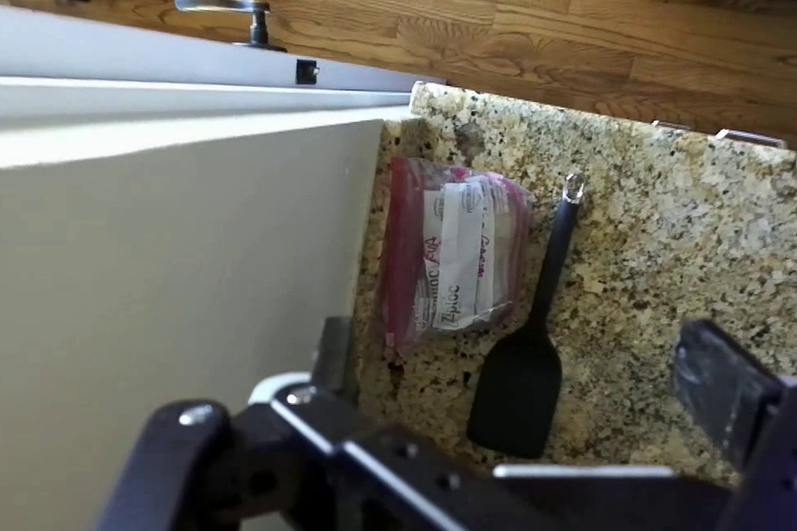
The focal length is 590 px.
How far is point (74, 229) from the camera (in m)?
0.235
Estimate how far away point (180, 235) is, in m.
0.305
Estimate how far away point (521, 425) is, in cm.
75.1
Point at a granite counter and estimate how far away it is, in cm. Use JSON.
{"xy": [694, 218], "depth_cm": 64.0}
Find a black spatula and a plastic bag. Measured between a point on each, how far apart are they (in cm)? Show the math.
Black spatula: pixel (516, 388), depth ≈ 73.9 cm
Plastic bag: pixel (455, 251), depth ≈ 63.7 cm
Difference across the image ≈ 18.4 cm
Depth difference = 73.9 − 63.7 = 10.2 cm
Total distance = √(difference across the image² + depth difference²) = √(18.4² + 10.2²) = 21.0 cm
